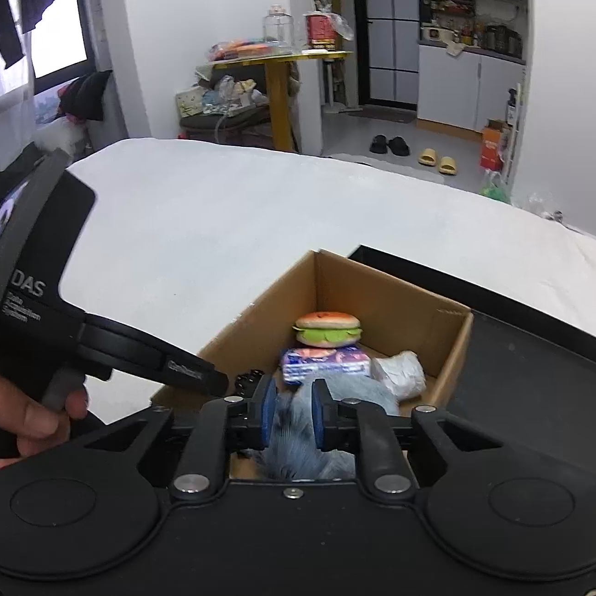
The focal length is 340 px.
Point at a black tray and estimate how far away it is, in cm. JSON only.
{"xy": [537, 381], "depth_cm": 27.9}
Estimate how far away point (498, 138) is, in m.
1.550
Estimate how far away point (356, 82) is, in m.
2.669
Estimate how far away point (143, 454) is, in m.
0.063
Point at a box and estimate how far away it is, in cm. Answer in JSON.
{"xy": [399, 315], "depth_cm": 28.1}
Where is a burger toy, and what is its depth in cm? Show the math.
Pixel: (320, 330)
Opposite edges: (295, 329), (360, 329)
Size in pixels = 360 - 295 = 65 px
Physical size ≈ 5.8 cm
Depth = focal length · physical size / size in pixels = 340 · 5.8 / 65 = 30.3 cm
